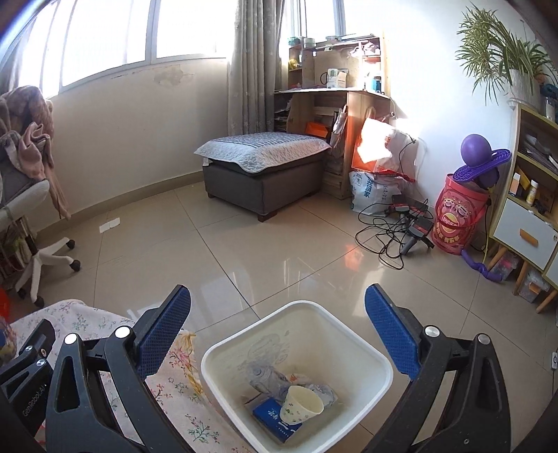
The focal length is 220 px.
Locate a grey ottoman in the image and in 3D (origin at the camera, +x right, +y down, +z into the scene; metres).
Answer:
[264,174], at (-0.068, -0.253, 0.998)

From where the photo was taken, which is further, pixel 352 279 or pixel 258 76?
pixel 258 76

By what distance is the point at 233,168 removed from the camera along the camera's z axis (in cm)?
107.1

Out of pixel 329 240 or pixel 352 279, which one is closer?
pixel 352 279

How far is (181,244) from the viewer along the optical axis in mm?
942

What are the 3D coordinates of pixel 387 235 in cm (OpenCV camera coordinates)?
(53.8, 3.9, 97.0)

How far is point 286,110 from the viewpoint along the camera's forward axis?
59.19 inches

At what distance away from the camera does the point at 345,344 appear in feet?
1.00

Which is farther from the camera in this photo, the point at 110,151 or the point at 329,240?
the point at 110,151

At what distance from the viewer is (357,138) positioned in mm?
1133

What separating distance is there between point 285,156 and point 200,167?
0.95m

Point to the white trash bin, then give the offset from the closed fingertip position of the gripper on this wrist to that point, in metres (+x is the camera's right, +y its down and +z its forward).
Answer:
[362,343], offset (0.125, 0.138, 0.144)

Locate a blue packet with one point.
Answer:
(274, 419)

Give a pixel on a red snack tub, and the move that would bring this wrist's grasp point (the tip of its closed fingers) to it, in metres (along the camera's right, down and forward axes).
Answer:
[456,223], offset (0.821, -0.058, 0.617)

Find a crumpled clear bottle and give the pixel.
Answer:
(262, 374)

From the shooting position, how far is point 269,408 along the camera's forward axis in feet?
1.14

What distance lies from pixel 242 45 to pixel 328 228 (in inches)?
54.70

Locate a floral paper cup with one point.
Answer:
(301, 407)

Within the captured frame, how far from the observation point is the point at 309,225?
1065 millimetres

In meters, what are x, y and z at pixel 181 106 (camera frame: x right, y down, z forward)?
(-0.749, -0.925, 1.330)

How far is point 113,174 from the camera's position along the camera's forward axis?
123.6 centimetres

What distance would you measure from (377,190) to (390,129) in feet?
1.16

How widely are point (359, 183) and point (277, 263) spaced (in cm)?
68.1
